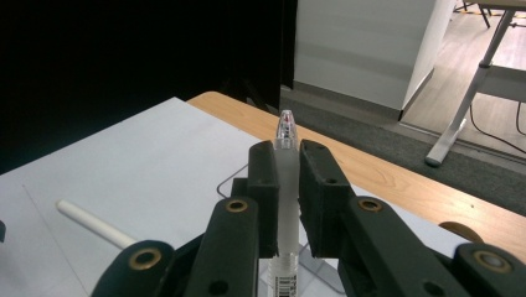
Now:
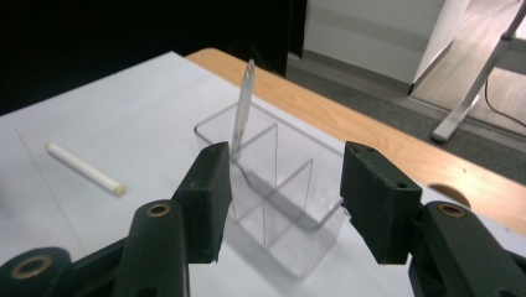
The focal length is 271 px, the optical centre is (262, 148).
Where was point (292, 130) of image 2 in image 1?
hidden
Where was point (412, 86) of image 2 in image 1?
[401, 112]
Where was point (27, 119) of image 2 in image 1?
[35, 174]
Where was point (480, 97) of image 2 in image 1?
[467, 120]
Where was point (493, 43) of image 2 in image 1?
[471, 69]
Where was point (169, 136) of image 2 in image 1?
[180, 186]
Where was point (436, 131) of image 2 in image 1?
[429, 155]
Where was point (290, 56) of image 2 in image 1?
[283, 88]
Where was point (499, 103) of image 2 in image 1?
[485, 125]
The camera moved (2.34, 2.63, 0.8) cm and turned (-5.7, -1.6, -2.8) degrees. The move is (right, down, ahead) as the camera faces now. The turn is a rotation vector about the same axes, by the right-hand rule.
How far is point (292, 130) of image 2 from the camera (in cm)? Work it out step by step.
Same point in image 1: hidden, so can't triangulate
Estimated depth: about 22.5 cm
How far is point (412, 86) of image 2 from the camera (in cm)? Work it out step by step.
Same point in image 1: (401, 112)
Lens distortion: small
Corrected for the turn = (401, 112) rotated by (5.7, 1.6, 2.8) degrees = (416, 91)
Disparity in y = 91 - 86 = 5 px, too small to triangulate
Estimated depth: about 149.3 cm
